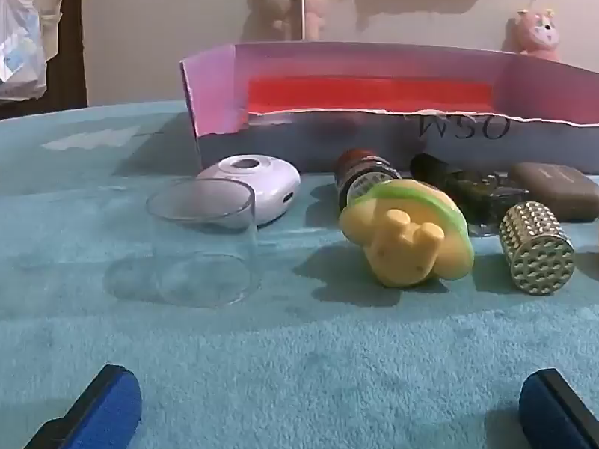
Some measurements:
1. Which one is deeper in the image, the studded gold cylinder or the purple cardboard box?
purple cardboard box
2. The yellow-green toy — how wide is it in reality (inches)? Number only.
1.3
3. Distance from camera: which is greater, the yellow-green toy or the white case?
white case
